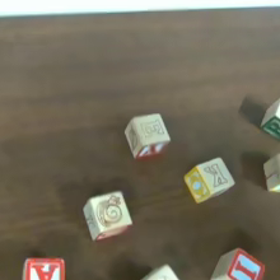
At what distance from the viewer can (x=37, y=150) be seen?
0.389 m

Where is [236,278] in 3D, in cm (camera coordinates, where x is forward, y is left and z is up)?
(35.8, -8.2, -12.0)

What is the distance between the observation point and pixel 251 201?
439mm

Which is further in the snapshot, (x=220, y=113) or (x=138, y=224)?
(x=220, y=113)

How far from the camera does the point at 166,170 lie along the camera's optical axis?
1.392 feet

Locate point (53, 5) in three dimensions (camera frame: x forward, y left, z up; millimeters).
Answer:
(469, 98, 152)

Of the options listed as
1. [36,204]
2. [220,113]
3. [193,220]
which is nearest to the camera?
[36,204]

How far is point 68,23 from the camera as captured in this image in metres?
0.476

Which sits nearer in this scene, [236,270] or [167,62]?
[236,270]

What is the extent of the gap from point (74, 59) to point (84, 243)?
0.671 feet

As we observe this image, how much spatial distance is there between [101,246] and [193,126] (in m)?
0.174

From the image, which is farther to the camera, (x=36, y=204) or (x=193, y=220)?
(x=193, y=220)

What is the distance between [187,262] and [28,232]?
0.149 meters

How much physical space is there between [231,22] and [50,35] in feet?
0.809

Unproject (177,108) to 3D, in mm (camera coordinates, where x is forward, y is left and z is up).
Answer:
(467, -40, 34)

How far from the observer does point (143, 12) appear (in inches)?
20.55

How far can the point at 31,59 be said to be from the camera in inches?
17.18

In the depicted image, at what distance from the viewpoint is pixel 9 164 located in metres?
0.374

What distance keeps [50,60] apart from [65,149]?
0.352ft

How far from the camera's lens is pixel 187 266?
382 millimetres

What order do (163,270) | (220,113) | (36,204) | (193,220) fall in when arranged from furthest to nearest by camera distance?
(220,113), (193,220), (36,204), (163,270)

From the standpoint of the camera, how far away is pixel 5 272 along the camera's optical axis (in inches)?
12.92

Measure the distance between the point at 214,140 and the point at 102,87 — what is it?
0.136 m
